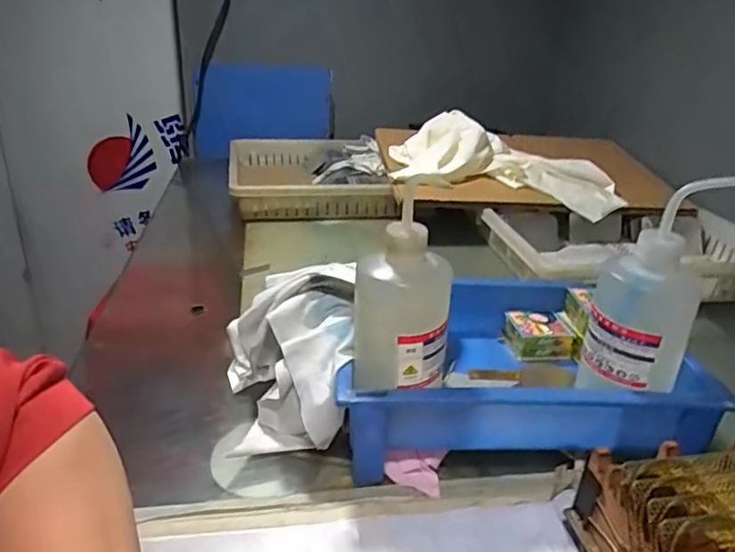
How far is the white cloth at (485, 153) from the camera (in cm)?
99.5
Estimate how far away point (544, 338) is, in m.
0.574
